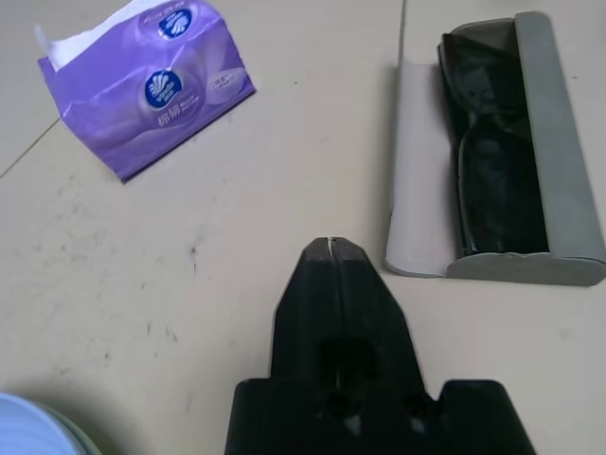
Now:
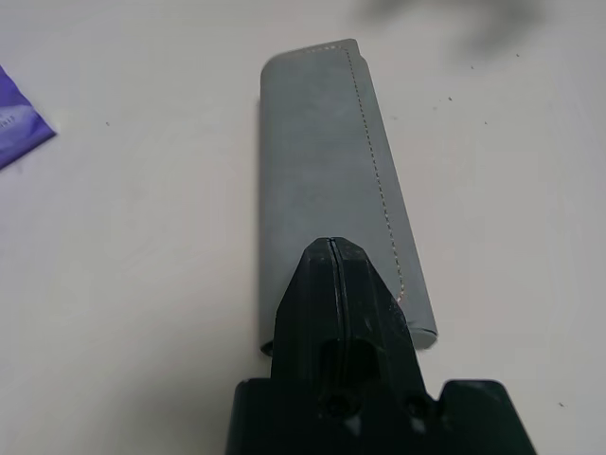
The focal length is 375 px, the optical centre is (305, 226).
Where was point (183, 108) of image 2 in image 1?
[359, 70]
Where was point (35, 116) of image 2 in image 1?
[245, 76]
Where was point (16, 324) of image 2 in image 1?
[237, 230]
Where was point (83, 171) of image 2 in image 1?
[278, 121]
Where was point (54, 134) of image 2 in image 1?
[255, 91]
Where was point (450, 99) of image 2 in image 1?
out of view
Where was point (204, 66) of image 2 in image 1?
[378, 32]
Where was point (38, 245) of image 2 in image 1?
[248, 176]
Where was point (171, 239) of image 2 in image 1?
[352, 178]
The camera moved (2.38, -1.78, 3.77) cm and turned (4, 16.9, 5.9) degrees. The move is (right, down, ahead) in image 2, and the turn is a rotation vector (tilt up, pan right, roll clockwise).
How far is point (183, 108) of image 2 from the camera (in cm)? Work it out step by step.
In image 1: (359, 70)
Lens distortion: small
With the camera's turn undone = (359, 70) rotated by (-4, -16.9, -5.9) degrees = (233, 100)
Shift in x = 233 - 183 = 50 px
Pixels from centre = 233 - 305 = -72 px
Depth = (focal length * move right - pixels from centre * move ahead) / shift = (375 * 2.38 - (-72) * 3.77) / 50 = (892.5 - (-271.44)) / 50 = 1163.94 / 50 = 23.3 cm
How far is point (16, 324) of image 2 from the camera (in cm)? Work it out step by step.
In image 1: (237, 230)
Lens distortion: small
With the camera's turn undone = (237, 230) rotated by (-4, -16.9, -5.9) degrees = (114, 272)
Shift in x = 114 - 16 = 98 px
Pixels from centre = 114 - 305 = -191 px
Depth = (focal length * move right - pixels from centre * move ahead) / shift = (375 * 2.38 - (-191) * 3.77) / 98 = (892.5 - (-720.07)) / 98 = 1612.57 / 98 = 16.5 cm
